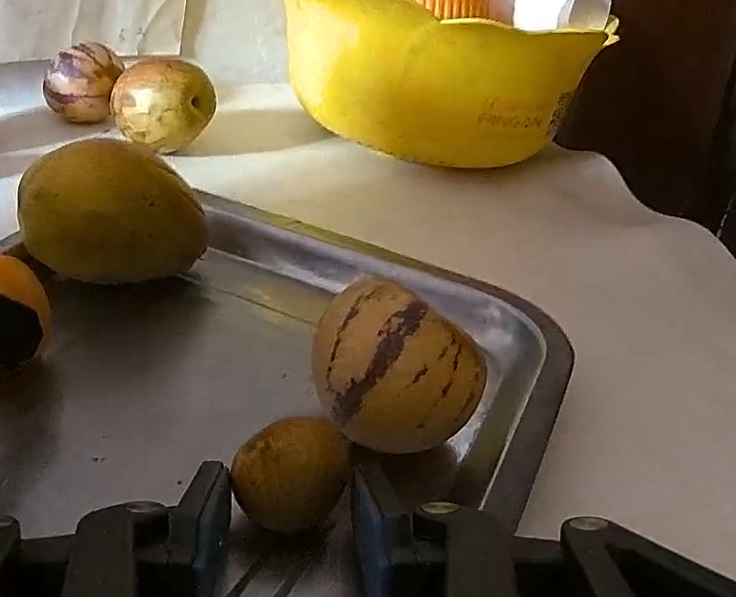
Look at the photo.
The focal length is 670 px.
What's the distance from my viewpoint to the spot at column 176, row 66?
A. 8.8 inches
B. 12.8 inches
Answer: B.
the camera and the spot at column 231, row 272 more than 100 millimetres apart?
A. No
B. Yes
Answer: B.
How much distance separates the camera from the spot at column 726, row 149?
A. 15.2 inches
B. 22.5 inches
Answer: B.
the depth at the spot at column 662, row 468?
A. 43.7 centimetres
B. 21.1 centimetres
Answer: B.
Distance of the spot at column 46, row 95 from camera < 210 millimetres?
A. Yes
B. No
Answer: B.
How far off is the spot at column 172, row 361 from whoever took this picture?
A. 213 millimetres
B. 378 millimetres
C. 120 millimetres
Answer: A.
